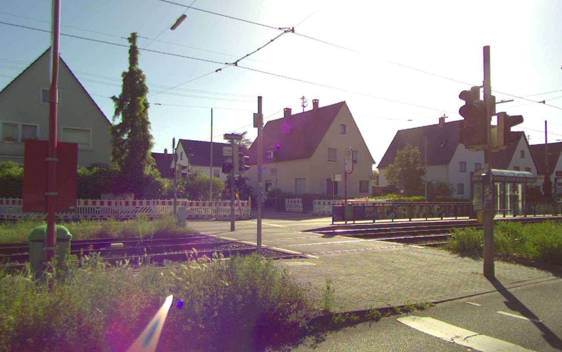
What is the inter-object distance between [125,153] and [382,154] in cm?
4625

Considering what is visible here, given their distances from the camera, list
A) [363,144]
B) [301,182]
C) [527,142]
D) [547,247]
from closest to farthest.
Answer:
[547,247] < [301,182] < [363,144] < [527,142]

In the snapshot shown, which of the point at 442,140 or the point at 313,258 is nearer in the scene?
the point at 313,258

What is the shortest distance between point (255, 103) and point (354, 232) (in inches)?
383

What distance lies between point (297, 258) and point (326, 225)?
27.8ft

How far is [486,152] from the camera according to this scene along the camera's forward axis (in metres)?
7.42

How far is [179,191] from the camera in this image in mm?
24658

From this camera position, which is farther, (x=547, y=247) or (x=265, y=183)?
(x=265, y=183)

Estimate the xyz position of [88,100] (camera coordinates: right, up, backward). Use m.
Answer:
(-13.91, 5.25, -27.07)

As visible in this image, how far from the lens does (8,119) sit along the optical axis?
2421 cm

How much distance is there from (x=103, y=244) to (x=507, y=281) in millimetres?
9483

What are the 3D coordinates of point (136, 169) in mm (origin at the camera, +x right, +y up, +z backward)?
(-8741, 398, -22662)

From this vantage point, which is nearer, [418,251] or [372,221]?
[418,251]

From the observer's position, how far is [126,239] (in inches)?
427

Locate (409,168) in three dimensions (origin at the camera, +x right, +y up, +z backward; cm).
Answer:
(1576, 80, -4935)

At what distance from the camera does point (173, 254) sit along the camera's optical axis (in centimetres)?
860

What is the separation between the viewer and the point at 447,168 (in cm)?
5197

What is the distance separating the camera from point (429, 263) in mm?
7749

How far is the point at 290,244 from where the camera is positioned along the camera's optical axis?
9747 mm

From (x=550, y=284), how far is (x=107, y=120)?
91.2 feet

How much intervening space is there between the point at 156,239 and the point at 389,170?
139 feet

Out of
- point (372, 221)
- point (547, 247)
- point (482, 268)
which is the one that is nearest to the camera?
point (482, 268)

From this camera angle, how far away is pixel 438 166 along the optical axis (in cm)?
5285
